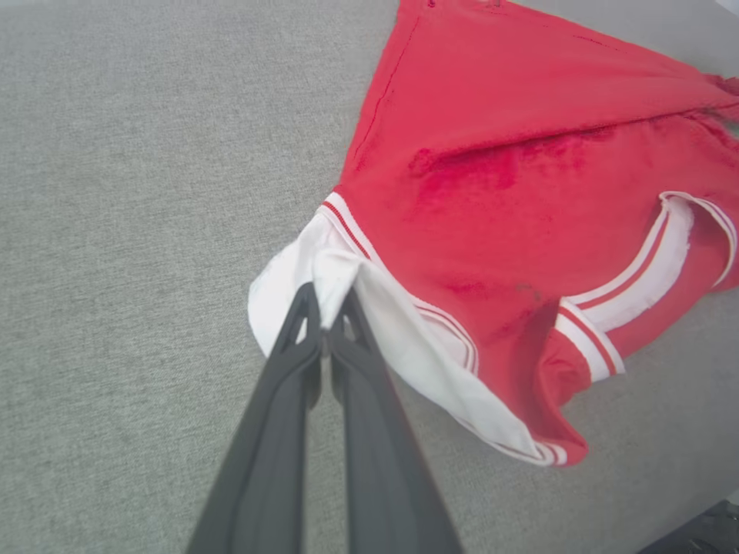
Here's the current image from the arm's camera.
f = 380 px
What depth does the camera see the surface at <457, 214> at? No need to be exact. approx. 23 centimetres
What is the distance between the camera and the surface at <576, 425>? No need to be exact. approx. 19 centimetres
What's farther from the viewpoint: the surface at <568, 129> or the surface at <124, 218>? the surface at <568, 129>
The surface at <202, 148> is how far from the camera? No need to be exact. approx. 22 centimetres
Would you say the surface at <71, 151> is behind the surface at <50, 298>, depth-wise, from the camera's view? yes
